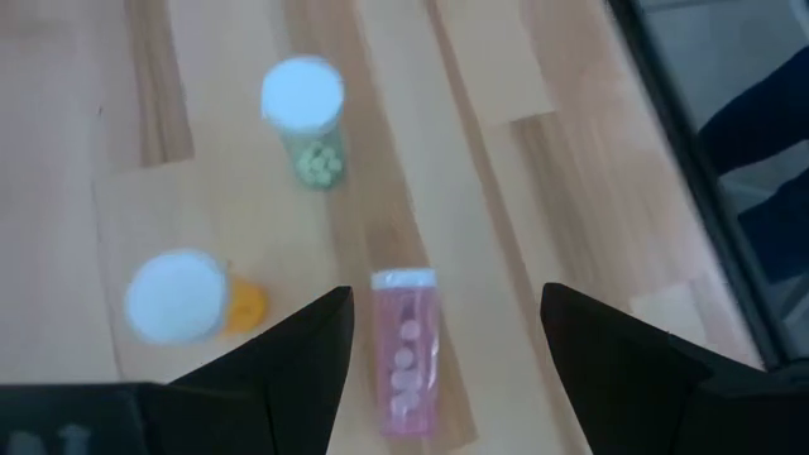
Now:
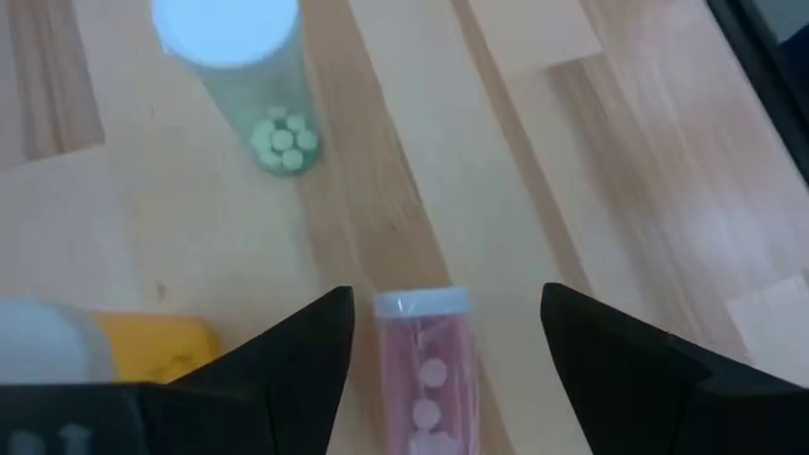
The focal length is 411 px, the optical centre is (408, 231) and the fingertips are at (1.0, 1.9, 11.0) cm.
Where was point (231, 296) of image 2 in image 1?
[276, 268]
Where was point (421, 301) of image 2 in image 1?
[403, 278]
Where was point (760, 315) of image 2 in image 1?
[655, 308]
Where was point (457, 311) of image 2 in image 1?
[428, 285]
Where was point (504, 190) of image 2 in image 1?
[473, 207]
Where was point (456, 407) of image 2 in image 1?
[423, 352]
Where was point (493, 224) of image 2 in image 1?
[462, 230]
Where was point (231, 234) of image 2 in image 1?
[278, 227]
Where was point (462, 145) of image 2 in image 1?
[445, 173]
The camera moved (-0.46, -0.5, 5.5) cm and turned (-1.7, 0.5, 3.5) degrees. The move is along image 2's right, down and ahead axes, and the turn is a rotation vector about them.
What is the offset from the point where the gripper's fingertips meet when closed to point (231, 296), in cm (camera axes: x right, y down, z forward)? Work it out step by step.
Match in image 1: (276, 268)
Lens distortion: small
With the camera's turn undone = (276, 268) rotated by (1.7, -0.5, -3.5) degrees = (275, 264)
Parallax in x = 275 - 231 = 44 px
Pixels from centre = 275 - 408 = -133 px
Depth = (focal length * move right - pixels from centre * move ahead) / parallax = (411 * (-0.46) - (-133) * 5.5) / 44 = (-189.06 - (-731.5)) / 44 = 542.44 / 44 = 12.3 cm
Right of the camera = (x - centre x) * depth / focal length = (231 - 408) * 12.3 / 411 = -5.3 cm
Down from the camera = (y - centre y) * depth / focal length = (296 - 231) * 12.3 / 411 = 1.9 cm
From the fingertips = (right, down, depth) - fingertips = (-5.3, 1.9, 12.3) - (1.0, 1.9, 11.0) = (-6.3, 0.0, 1.3) cm
Between the fingers? no
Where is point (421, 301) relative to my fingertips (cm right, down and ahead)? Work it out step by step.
Match in image 1: (403, 278)
Lens distortion: small
With the camera's turn undone = (403, 278) rotated by (1.7, -0.5, -3.5) degrees = (402, 266)
Parallax in y = 266 - 301 = -35 px
Pixels from centre = 266 - 231 = 35 px
Depth = (focal length * move down - pixels from centre * move ahead) / parallax = (411 * (-0.5) - 35 * 5.5) / (-35) = (-205.5 - 192.5) / (-35) = -398 / (-35) = 11.4 cm
Right of the camera = (x - centre x) * depth / focal length = (421 - 408) * 11.4 / 411 = 0.4 cm
Down from the camera = (y - centre y) * depth / focal length = (301 - 231) * 11.4 / 411 = 1.9 cm
From the fingertips = (right, down, depth) - fingertips = (0.4, 1.9, 11.4) - (1.0, 1.9, 11.0) = (-0.6, 0.0, 0.4) cm
Between the fingers? yes
